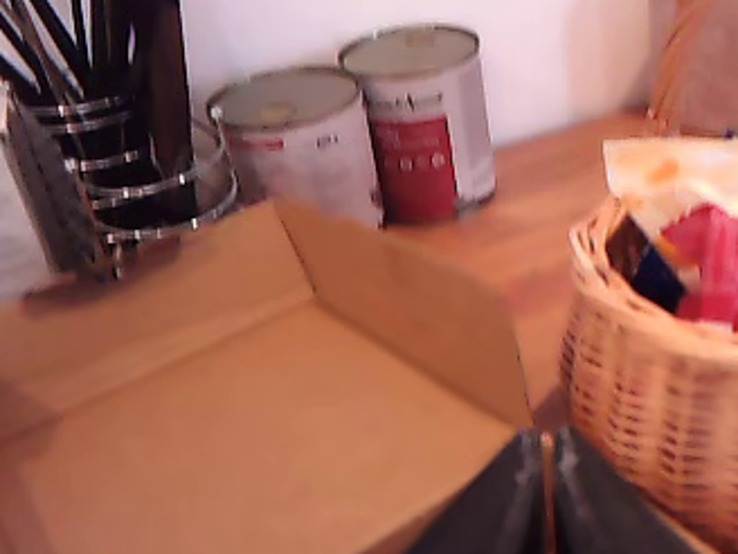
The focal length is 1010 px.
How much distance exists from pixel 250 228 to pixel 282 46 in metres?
0.200

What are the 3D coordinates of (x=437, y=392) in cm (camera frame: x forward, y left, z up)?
(47.4, -3.2, -5.4)

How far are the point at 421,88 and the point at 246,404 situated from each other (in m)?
0.267

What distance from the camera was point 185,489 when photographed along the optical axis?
0.457 meters

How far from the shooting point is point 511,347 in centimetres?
41.9

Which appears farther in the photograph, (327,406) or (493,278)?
(493,278)

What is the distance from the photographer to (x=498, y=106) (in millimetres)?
807

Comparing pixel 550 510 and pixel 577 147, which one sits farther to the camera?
pixel 577 147

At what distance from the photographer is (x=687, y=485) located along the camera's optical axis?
39.2cm

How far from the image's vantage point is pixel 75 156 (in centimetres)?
61.4

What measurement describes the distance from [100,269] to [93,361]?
47mm

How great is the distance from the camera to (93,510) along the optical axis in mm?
461

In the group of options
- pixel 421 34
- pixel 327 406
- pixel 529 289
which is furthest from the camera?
pixel 421 34

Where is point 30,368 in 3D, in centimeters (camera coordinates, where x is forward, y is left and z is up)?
(53.7, 16.6, -4.5)

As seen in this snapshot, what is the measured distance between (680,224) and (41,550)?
29.1 centimetres

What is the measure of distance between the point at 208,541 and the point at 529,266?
306mm

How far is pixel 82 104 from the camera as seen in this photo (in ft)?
1.975

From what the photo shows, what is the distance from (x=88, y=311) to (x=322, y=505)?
19.1 cm

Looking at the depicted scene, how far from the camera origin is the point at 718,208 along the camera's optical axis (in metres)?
0.375

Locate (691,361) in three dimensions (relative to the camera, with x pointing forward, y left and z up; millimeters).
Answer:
(362, -118, -31)

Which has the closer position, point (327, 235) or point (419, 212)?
point (327, 235)

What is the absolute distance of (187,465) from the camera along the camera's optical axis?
47.4 cm

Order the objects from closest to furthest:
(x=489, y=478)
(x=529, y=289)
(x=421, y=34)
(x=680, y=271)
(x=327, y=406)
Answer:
(x=489, y=478)
(x=680, y=271)
(x=327, y=406)
(x=529, y=289)
(x=421, y=34)
